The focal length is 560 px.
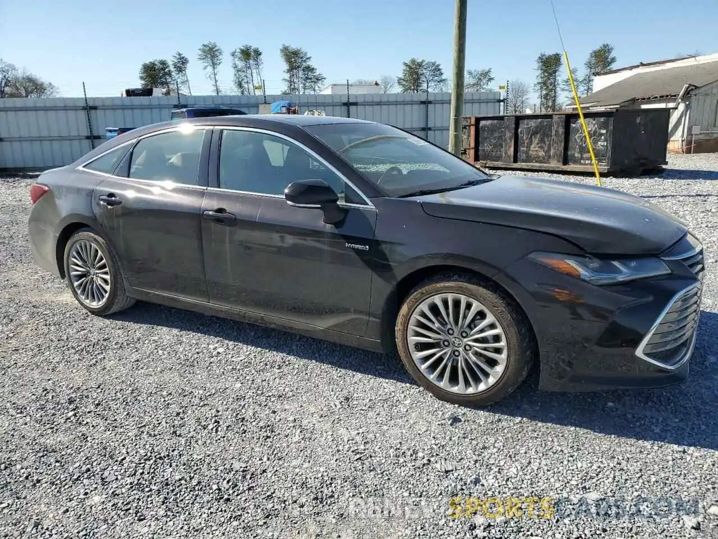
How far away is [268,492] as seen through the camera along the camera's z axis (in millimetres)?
2494

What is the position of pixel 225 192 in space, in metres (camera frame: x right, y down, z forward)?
(-0.94, -0.54, 3.93)

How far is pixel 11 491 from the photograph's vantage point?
8.30 ft

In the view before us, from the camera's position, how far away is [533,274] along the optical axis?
9.41 ft

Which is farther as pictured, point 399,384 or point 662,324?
point 399,384

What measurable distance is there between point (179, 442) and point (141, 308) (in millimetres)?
2406

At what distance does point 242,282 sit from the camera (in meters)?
3.85

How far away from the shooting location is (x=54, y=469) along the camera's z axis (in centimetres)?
269

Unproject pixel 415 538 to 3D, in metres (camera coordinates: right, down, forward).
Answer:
(0.23, 1.07, 2.21)

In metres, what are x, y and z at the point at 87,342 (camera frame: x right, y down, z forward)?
(-2.09, 0.56, 4.29)

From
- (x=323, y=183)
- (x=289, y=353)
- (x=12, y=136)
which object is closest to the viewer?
(x=323, y=183)

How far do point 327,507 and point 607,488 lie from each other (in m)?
1.24

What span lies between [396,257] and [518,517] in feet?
4.94

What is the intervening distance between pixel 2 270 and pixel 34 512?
4.99 metres

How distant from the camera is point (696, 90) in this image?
92.1 feet

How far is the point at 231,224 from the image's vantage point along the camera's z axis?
3807 millimetres

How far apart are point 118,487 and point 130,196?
247 centimetres

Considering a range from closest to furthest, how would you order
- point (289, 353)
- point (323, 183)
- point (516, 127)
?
point (323, 183), point (289, 353), point (516, 127)

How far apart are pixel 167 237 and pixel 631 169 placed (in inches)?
481

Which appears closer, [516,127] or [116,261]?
[116,261]

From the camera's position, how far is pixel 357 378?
361 centimetres

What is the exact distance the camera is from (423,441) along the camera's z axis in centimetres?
288

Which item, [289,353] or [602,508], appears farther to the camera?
[289,353]
